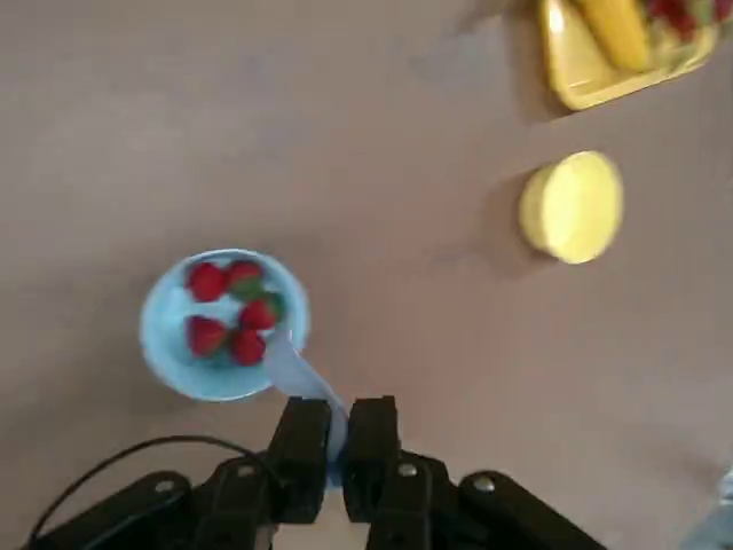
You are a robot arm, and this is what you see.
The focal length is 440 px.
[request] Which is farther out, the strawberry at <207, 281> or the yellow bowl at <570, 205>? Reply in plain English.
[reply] Between the strawberry at <207, 281> and the yellow bowl at <570, 205>, the object deeper in the scene is the yellow bowl.
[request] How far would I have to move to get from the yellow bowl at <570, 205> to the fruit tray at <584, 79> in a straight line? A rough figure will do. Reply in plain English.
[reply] In the real scene, the yellow bowl at <570, 205> and the fruit tray at <584, 79> are separated by 143 millimeters, point to point.
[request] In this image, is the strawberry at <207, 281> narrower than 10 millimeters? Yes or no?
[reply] No
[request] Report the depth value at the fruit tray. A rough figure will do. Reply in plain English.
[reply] The estimated depth of the fruit tray from the camera is 501 millimeters.
